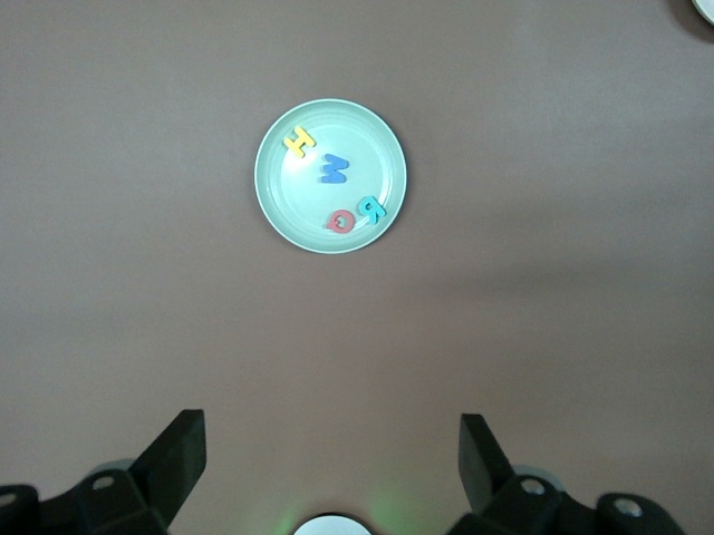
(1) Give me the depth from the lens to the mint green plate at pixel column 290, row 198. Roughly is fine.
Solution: I'd say 0.59 meters.
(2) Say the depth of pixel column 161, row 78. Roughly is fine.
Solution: 0.56 meters or so.
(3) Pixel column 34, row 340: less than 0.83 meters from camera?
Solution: yes
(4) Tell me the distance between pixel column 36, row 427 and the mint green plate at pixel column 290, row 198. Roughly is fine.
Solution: Looks like 0.55 meters.
